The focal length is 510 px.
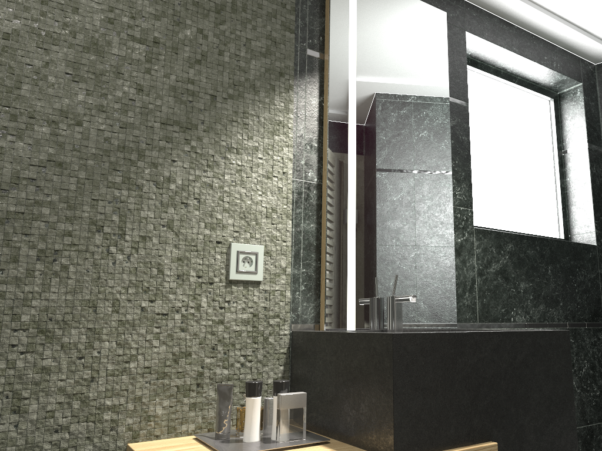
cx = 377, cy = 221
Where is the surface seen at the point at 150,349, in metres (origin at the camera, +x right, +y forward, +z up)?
(-0.71, 1.60, -0.40)

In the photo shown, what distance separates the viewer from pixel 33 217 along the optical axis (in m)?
1.48

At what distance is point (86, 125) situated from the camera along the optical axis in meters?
1.60

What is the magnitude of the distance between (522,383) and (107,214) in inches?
55.8

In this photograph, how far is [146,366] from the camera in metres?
1.59

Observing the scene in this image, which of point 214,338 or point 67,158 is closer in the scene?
point 67,158

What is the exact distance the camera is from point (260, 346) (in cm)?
181

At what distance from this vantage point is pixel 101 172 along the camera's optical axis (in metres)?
1.60

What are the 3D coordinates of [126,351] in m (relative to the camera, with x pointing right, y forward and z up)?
(-0.77, 1.56, -0.39)

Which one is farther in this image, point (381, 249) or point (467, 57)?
point (467, 57)

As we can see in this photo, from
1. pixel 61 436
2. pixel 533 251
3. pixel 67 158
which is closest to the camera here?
pixel 61 436

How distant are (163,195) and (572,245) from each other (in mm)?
2271

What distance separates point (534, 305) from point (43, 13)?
2.42m

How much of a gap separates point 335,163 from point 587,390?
195 centimetres

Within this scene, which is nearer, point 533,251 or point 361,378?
point 361,378

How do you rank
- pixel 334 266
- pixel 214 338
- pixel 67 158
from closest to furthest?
1. pixel 67 158
2. pixel 214 338
3. pixel 334 266

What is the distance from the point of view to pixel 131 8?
68.5 inches

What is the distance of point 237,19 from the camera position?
1.96 metres

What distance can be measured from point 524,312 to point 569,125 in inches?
56.2

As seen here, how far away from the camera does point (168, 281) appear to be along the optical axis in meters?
1.67

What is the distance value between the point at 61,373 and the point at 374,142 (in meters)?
1.39

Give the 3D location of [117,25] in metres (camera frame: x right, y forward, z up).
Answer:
(-0.86, 1.70, 0.65)

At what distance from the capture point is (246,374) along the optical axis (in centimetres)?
176
